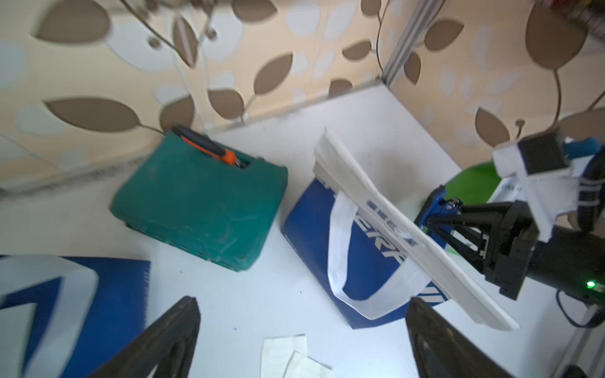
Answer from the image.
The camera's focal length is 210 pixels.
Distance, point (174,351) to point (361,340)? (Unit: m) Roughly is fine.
0.35 metres
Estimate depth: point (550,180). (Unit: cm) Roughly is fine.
20 centimetres
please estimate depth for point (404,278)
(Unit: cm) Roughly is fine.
22 centimetres
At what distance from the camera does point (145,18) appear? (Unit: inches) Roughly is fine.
12 inches
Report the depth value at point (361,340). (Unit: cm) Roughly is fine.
35 centimetres
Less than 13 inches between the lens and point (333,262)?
yes
